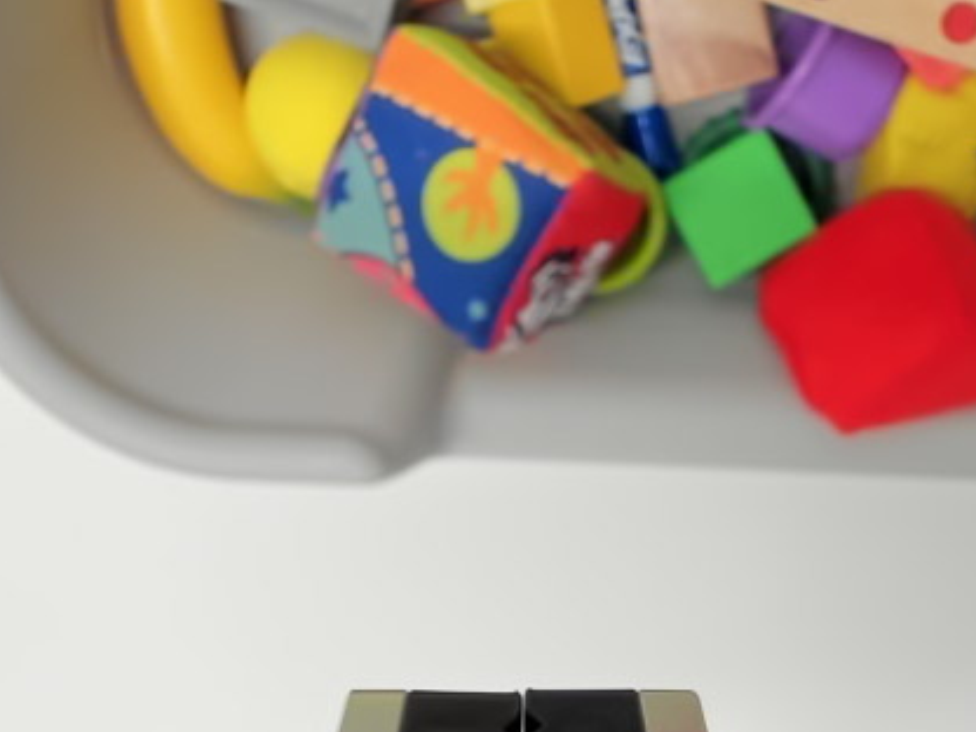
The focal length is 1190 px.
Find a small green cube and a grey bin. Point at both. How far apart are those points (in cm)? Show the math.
Small green cube: pixel (740, 202), depth ~ 45.1 cm
Grey bin: pixel (151, 343), depth ~ 40.8 cm
Gap across the image ~ 21.5 cm
Depth gap = 45.1 - 40.8 = 4.3 cm
Straight-line distance = sqrt(gap across the image**2 + depth gap**2) = sqrt(21.5**2 + 4.3**2) = 21.9 cm
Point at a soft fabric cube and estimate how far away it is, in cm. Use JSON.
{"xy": [470, 191], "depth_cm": 36.6}
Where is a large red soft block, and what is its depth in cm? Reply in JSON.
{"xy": [897, 313], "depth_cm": 42.0}
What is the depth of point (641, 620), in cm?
54.8
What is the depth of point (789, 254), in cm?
45.8
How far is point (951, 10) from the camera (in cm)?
40.4
